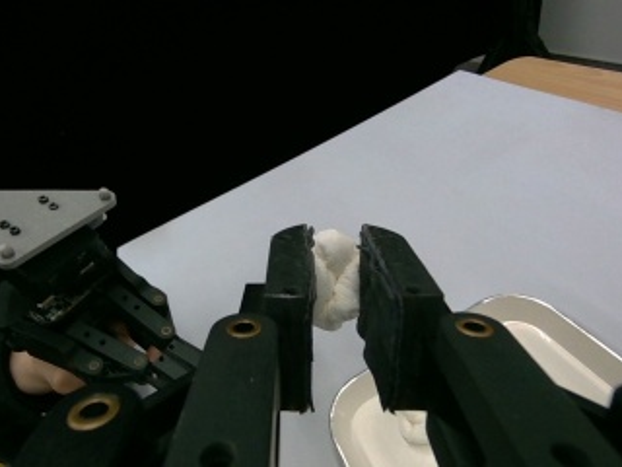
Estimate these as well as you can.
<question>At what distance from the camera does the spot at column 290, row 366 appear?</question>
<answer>3.0 inches.</answer>
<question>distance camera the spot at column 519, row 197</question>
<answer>14.0 inches.</answer>
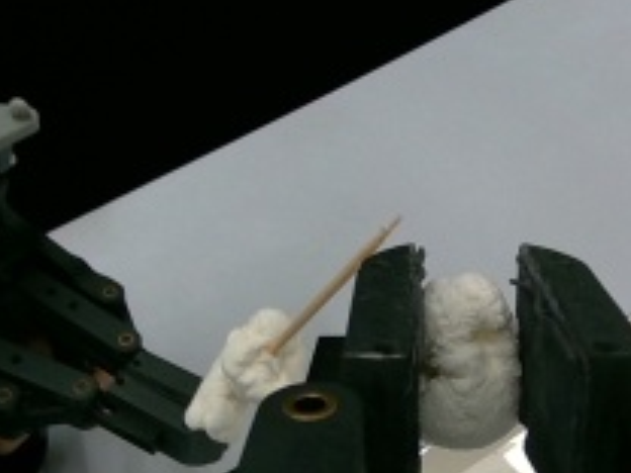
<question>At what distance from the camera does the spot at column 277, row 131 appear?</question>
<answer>20.0 inches.</answer>
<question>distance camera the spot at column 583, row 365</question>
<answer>2.6 inches.</answer>
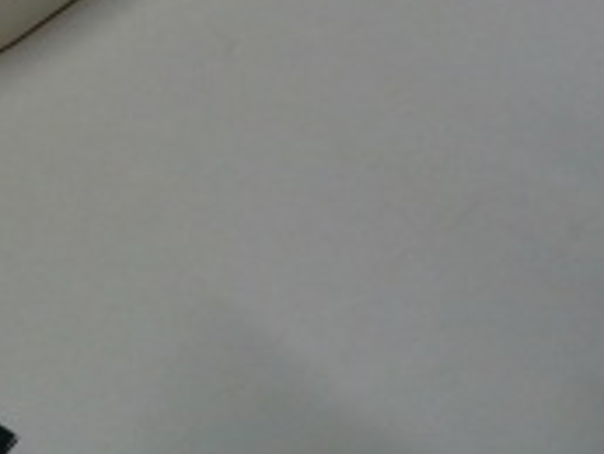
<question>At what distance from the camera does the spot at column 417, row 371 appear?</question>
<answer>4.8 inches.</answer>
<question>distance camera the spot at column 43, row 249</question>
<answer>6.1 inches.</answer>
